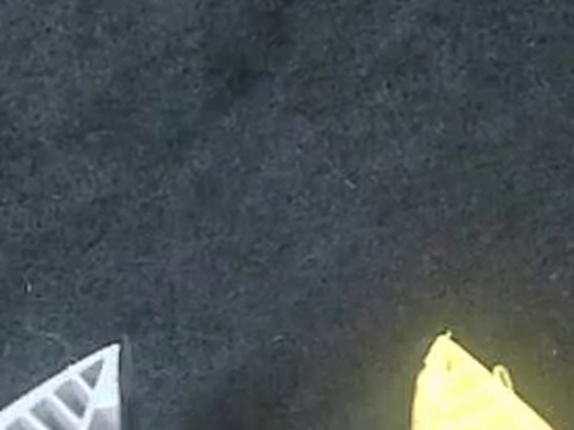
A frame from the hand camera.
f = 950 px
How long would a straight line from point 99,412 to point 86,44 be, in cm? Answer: 8
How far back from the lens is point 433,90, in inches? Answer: 7
